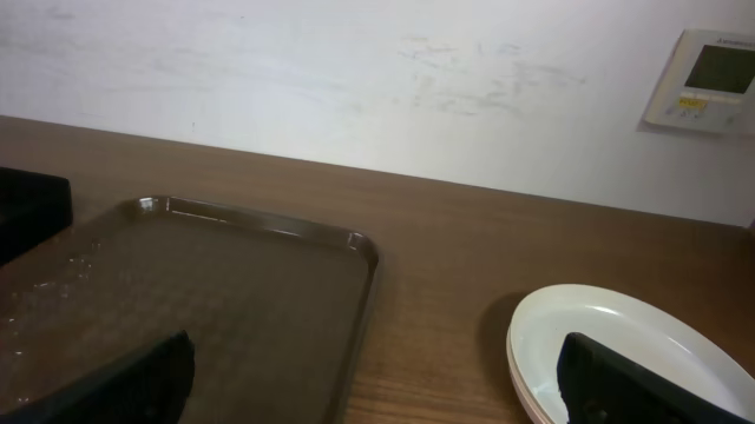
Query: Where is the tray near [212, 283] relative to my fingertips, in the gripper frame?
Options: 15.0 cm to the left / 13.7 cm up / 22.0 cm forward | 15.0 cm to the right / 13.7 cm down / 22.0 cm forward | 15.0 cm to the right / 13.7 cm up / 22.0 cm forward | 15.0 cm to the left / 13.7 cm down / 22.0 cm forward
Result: 15.0 cm to the left / 13.7 cm down / 22.0 cm forward
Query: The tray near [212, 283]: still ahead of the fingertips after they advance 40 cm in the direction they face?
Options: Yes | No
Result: No
